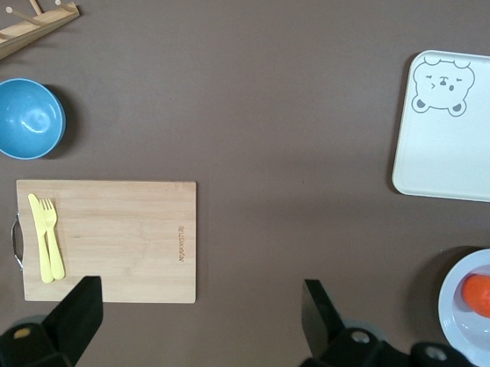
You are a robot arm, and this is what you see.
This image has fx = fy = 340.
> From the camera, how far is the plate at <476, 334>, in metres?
It's 0.684 metres away.
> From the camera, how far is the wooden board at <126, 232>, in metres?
It's 0.636 metres away.
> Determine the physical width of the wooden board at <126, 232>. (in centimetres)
roughly 32.4 centimetres
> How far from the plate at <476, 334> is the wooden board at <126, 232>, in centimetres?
Approximately 72.8 centimetres.
